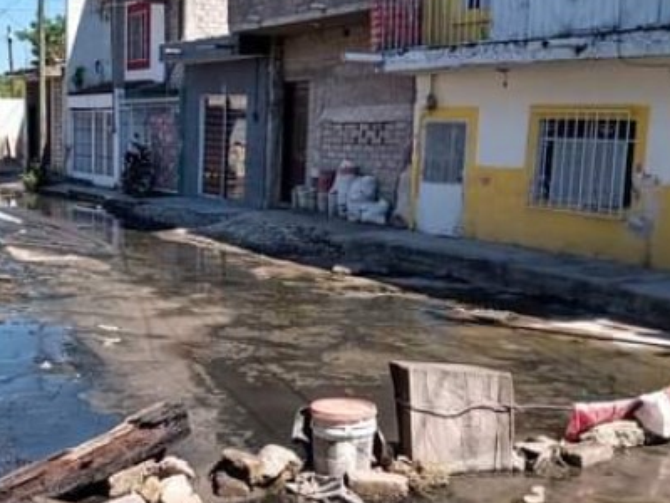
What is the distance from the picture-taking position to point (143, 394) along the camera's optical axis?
29.0ft

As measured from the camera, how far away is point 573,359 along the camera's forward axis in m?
11.1

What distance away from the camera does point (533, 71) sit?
17909 mm

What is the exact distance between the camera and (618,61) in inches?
629

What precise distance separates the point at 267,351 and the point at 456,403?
3.91 m

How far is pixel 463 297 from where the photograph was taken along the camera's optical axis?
49.2 feet

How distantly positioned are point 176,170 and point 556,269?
16572 mm

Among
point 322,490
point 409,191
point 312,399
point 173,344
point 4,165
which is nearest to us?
point 322,490

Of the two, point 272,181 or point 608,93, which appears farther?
point 272,181

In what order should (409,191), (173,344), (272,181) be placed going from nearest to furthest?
(173,344) < (409,191) < (272,181)

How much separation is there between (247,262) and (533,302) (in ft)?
18.0

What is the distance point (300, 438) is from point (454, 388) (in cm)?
109

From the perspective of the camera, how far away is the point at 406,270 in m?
17.5

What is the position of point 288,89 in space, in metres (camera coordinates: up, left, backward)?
(3.81, 1.11, -25.17)

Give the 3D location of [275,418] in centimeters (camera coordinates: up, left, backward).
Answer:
(-133, 47, -838)

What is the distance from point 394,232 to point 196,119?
1012 cm

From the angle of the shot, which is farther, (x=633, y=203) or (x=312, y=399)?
(x=633, y=203)

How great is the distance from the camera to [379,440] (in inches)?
281

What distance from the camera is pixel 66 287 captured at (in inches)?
567

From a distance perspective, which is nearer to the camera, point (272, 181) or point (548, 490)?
point (548, 490)

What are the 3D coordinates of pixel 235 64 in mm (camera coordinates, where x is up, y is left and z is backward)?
(4678, 2511, -26595)

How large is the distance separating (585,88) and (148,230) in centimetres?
1016

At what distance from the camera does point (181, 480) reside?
20.9 ft
